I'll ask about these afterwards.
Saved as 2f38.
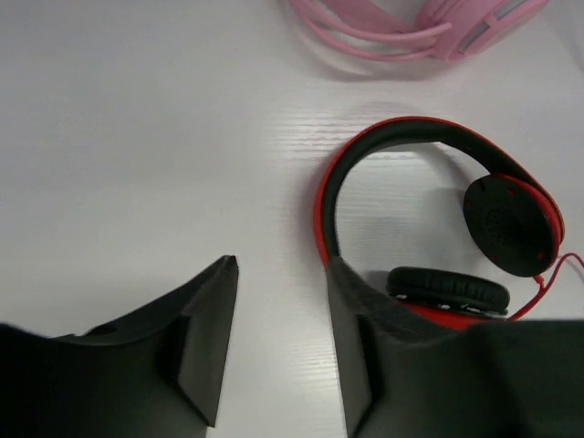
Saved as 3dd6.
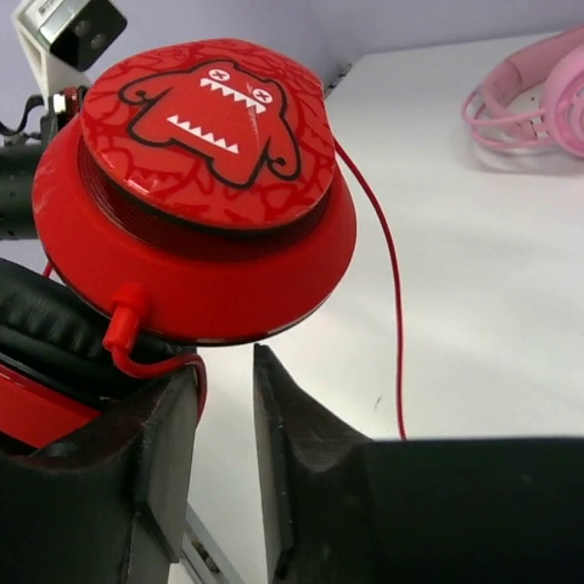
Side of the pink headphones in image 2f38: right.
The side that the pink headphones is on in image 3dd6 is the right.
